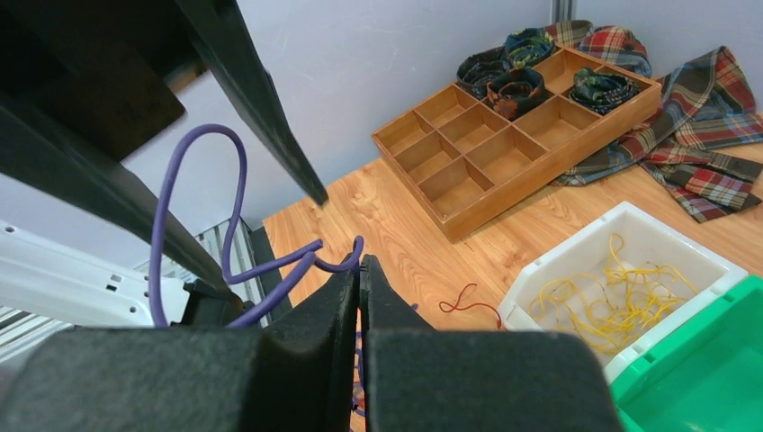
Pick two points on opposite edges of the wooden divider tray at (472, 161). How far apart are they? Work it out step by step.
Physical size ≈ 35.0 cm
Edges: (410, 190), (608, 64)
Size in the image = √((608 - 410)² + (190 - 64)²) = 235 px
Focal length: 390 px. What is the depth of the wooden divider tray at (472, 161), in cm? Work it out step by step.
Depth = focal length × physical size / size in the image = 390 × 35.0 / 235 = 58.1 cm
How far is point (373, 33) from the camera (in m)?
0.625
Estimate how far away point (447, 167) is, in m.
0.570
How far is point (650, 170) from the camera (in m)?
0.520
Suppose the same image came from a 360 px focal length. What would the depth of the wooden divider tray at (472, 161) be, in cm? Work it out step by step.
Depth = focal length × physical size / size in the image = 360 × 35.0 / 235 = 53.6 cm
